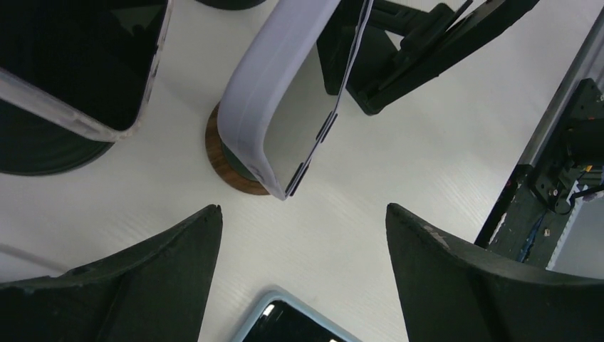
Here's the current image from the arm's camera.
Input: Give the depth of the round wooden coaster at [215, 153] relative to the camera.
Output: Looks like 24.6 cm.
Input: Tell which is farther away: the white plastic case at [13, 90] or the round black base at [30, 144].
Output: The round black base.
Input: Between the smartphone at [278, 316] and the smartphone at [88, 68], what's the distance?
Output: Looks like 23.6 cm.
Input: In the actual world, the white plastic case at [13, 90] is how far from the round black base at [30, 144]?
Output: I'd say 16.7 cm.
